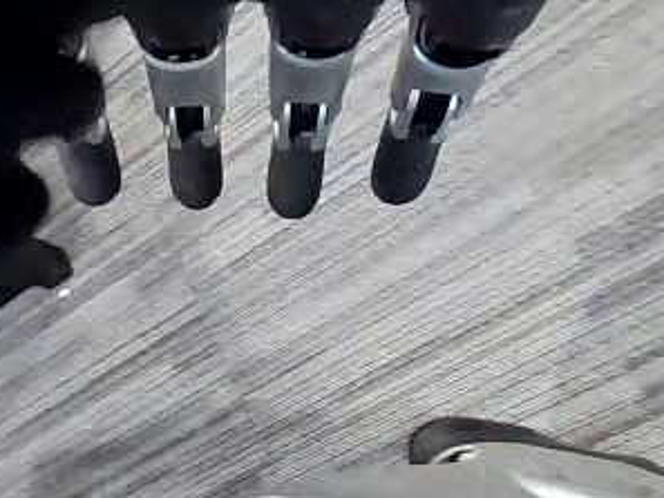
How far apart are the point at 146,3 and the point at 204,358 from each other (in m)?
0.58

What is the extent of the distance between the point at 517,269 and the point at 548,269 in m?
0.02

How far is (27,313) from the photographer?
68.1cm

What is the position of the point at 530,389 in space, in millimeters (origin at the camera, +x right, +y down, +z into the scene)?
(151, 111, 566)

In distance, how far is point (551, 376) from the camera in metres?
0.56

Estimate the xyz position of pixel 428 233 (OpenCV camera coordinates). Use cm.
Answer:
(7.9, -1.2, 61.2)

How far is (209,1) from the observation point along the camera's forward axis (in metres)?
0.08

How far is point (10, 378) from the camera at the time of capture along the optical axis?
667 mm

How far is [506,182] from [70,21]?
57.2 centimetres

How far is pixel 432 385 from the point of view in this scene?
58.3 centimetres

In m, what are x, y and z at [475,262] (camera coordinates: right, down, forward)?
(0.113, 0.013, 0.594)

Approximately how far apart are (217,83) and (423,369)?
456mm

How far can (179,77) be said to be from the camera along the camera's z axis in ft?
0.47

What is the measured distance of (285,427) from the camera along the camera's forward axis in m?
0.60

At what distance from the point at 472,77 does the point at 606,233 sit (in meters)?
0.48

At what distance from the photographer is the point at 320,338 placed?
610 millimetres

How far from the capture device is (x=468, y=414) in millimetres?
569

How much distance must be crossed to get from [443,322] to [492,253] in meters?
0.07
